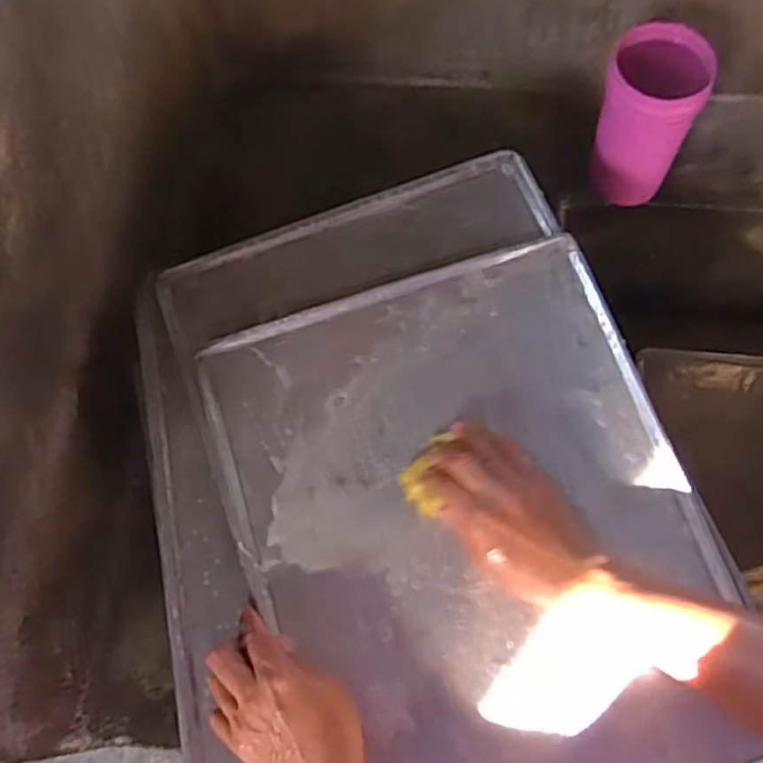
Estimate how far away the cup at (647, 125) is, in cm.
64.2
